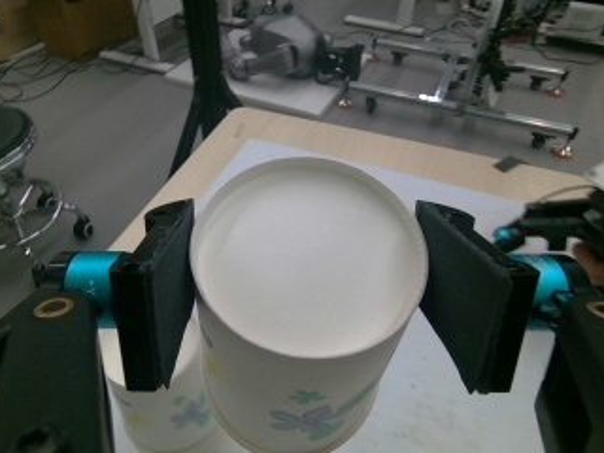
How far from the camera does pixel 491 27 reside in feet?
5.251

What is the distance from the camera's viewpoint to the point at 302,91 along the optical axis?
1.920 m

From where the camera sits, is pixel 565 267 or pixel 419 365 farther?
pixel 419 365

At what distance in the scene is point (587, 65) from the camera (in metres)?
2.368

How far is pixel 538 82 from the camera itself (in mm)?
2133

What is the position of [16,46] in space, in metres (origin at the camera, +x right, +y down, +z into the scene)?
(-1.657, -1.047, 2.211)

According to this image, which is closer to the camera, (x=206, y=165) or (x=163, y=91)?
(x=206, y=165)

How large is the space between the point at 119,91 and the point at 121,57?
324 millimetres

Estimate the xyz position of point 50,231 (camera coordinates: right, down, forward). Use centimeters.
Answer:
(-85.0, 1.6, 130.4)

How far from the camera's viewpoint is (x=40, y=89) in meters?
1.999

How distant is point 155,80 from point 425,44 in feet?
5.070

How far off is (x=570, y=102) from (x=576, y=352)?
2416 mm

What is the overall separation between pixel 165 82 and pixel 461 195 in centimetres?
193.5

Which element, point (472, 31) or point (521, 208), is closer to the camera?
point (521, 208)

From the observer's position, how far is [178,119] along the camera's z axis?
6.007 feet

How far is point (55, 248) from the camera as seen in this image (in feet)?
4.098

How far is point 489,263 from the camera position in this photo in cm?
7.8

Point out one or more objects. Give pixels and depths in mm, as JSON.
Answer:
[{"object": "upturned paper cup", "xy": [302, 312], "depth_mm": 82}]
